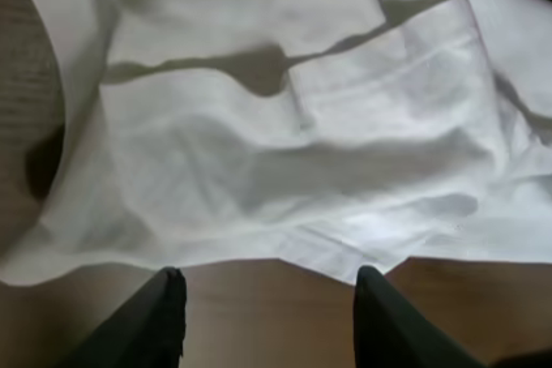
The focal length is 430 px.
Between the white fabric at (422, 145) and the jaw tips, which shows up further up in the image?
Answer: the white fabric at (422, 145)
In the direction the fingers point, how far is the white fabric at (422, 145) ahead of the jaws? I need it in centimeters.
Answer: 10.3 cm
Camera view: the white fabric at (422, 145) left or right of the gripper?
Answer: right
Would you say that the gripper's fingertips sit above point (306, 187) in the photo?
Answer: no
